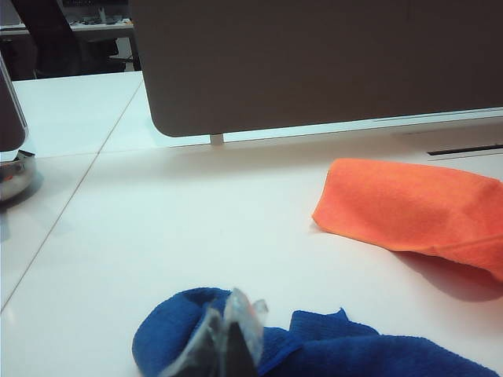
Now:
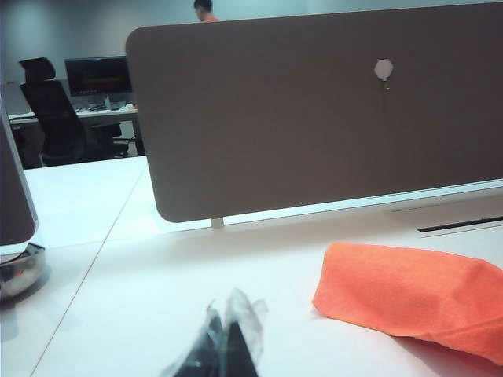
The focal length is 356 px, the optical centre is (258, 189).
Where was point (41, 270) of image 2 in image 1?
[32, 177]
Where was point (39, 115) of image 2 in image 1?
[30, 26]
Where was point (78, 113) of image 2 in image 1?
[72, 26]
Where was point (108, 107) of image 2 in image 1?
[103, 21]
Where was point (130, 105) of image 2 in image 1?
[127, 20]
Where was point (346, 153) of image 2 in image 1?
[360, 67]
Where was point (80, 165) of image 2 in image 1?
[73, 78]
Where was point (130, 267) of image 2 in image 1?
[125, 178]
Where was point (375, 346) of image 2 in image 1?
[374, 260]
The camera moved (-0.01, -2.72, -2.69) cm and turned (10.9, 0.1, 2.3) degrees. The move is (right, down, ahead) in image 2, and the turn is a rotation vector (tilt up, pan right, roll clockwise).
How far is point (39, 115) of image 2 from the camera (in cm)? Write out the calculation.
In image 1: (30, 26)
Lens distortion: small
Corrected for the turn = (30, 26) rotated by (-10.9, -0.1, -2.3) degrees = (39, 111)
Shift in y = 111 − 115 = -4 px, too small to triangulate
Depth by eye ≈ 279.2 cm
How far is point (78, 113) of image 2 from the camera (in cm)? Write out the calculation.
In image 1: (72, 26)
Lens distortion: small
Corrected for the turn = (72, 26) rotated by (-10.9, -0.1, -2.3) degrees = (78, 109)
Shift in y = 109 − 113 = -4 px, too small to triangulate
Depth by eye ≈ 352.8 cm
